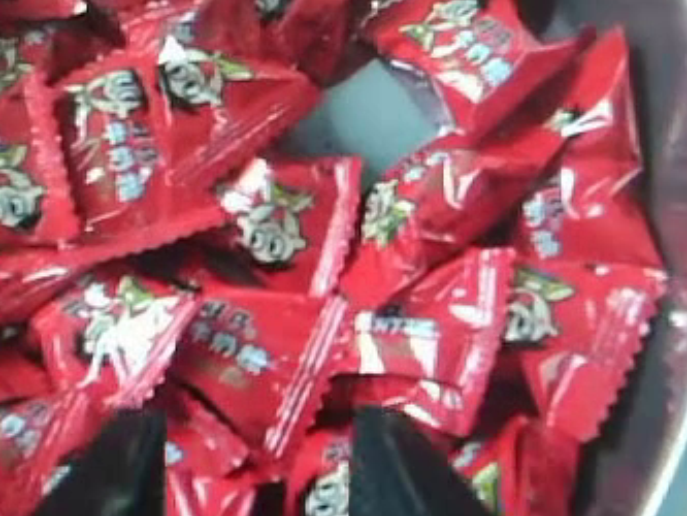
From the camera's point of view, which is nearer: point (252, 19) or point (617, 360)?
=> point (617, 360)
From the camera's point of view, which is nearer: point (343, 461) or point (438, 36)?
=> point (343, 461)
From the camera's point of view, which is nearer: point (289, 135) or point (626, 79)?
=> point (626, 79)
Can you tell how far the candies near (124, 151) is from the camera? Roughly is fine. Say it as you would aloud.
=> seventeen centimetres
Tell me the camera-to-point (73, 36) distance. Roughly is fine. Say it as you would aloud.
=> twenty centimetres
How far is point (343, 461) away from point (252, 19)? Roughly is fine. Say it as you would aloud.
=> eight centimetres
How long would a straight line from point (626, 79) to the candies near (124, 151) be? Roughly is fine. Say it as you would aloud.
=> eight centimetres
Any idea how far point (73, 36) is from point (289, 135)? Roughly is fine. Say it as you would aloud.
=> five centimetres
